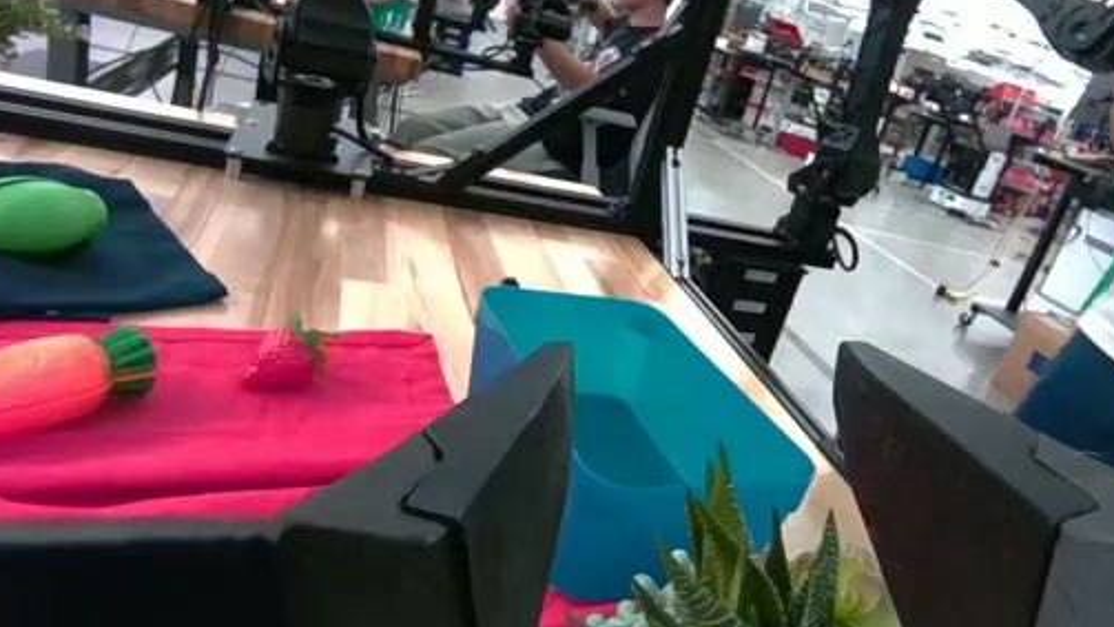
In this photo, the way the carrot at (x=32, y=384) must go, left or right, to reach the strawberry at (x=286, y=366) is right.
The carrot, compared to the red cloth at (x=209, y=448), appears on the left side in the image.
